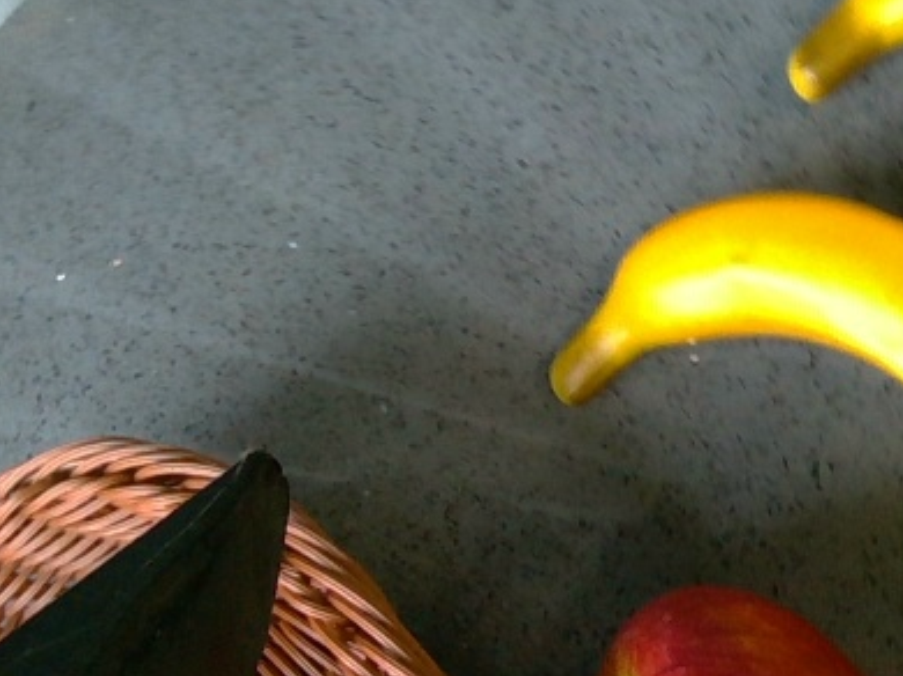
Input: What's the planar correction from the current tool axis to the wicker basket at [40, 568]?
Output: left: 17.3 cm, down: 14.8 cm
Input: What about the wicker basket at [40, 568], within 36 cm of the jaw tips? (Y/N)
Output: Y
